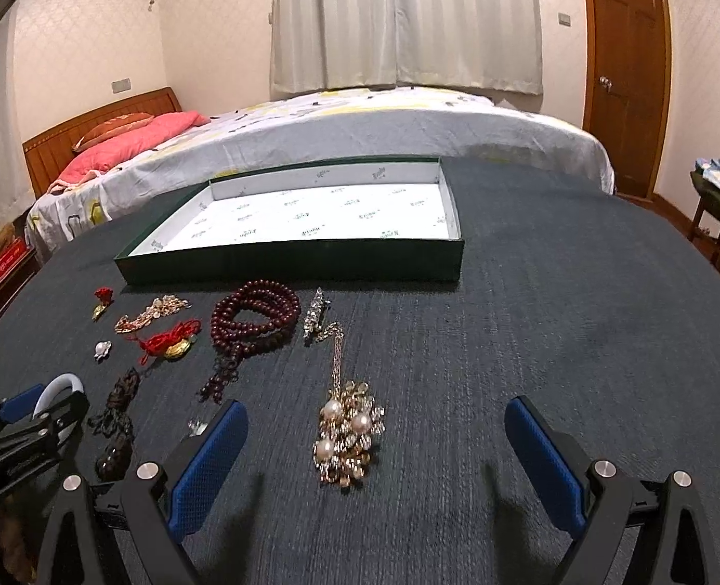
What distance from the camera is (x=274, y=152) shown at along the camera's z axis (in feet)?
2.017

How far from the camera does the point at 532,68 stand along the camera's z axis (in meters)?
1.371

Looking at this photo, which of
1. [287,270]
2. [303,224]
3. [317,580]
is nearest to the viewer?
[317,580]

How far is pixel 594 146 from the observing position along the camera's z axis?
0.481 meters

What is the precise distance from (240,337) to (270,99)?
214.7 cm

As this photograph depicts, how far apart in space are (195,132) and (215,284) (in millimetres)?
1237

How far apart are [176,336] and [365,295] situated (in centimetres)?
13.8

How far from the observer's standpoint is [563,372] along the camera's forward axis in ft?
0.491

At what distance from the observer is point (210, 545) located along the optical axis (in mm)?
97

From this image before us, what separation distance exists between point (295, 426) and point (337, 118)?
59.5 cm

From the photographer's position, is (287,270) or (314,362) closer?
(314,362)

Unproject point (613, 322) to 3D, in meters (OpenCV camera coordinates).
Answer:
(0.177, 0.018, 0.172)

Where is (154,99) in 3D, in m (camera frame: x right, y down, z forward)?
(-1.454, -1.376, 1.581)

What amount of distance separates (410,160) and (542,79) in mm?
1927

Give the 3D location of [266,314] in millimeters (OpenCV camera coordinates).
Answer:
(-65, 15, 214)

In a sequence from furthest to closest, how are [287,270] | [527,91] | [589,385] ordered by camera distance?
[527,91] > [287,270] > [589,385]

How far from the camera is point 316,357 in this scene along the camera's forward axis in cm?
18.1

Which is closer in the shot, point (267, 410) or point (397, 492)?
point (397, 492)

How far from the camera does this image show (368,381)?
0.538ft

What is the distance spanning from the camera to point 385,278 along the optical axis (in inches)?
8.98

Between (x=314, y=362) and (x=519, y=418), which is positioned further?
(x=314, y=362)

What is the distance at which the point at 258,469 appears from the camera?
0.128m

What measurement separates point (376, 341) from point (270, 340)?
6.5cm
